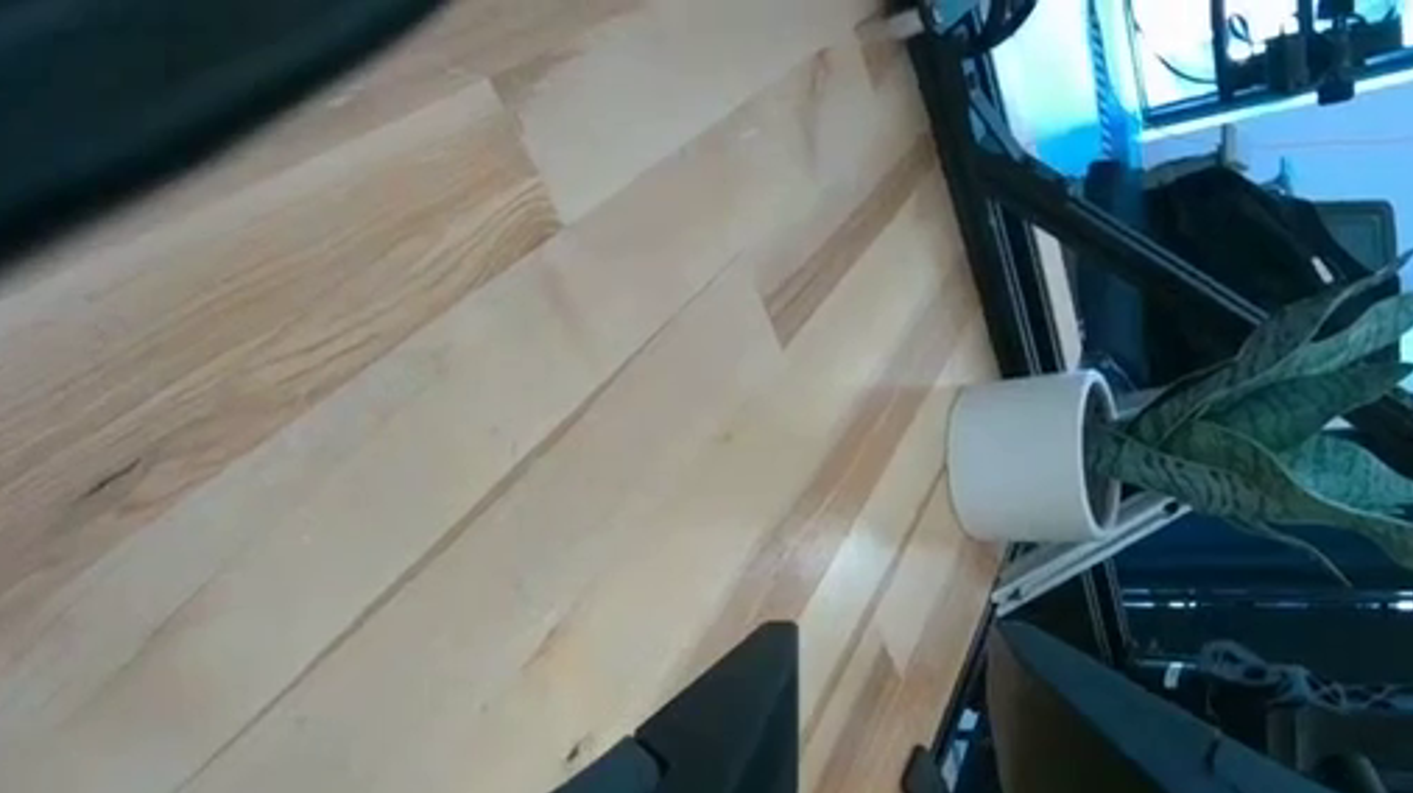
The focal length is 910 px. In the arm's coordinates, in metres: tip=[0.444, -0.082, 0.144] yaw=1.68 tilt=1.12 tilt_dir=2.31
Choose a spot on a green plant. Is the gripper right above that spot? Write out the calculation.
Green plant: at (1029, 456)
Where the gripper would land: (242, 683)
Offset right in the image ≈ 0.360 m
Offset up in the image ≈ 0.128 m
Image right, in the arm's axes = (cos(yaw), sin(yaw)) = (cos(1.68), sin(1.68)) = (-0.109, 0.994)
Image up, in the arm's axes = (-sin(yaw), cos(yaw)) = (-0.994, -0.109)
Move = offset right · image right + offset up · image up = 0.360 · (-0.109, 0.994) + 0.128 · (-0.994, -0.109) = (-0.166, 0.344) m
Target = tip + move = (0.444, -0.082) + (-0.166, 0.344) = (0.278, 0.262) m
Length of the move = √((-0.166)² + 0.344²) = 0.382 m
Lined up (within 0.02 m)? 0.382 ≥ 0.02, so no
